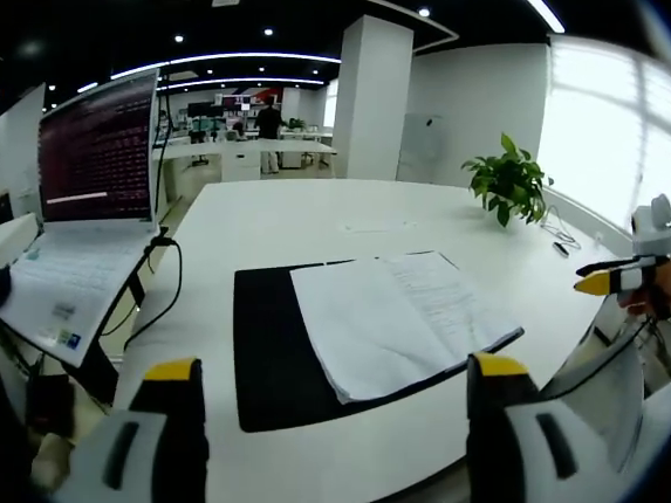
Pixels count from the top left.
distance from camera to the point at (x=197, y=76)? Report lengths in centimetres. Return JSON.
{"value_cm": 440.6}
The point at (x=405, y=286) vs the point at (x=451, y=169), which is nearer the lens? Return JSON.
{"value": "point at (x=405, y=286)"}
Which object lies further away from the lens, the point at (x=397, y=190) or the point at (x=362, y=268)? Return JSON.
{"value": "point at (x=397, y=190)"}
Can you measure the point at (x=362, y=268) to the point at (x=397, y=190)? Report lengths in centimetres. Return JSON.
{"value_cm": 77.5}
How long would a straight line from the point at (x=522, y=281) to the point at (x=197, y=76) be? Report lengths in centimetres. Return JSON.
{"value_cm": 725.4}
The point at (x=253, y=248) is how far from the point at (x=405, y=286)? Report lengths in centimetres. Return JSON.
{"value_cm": 34.6}
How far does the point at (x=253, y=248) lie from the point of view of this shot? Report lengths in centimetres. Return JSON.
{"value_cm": 55.1}
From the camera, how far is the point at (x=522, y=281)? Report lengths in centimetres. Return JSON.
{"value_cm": 51.7}
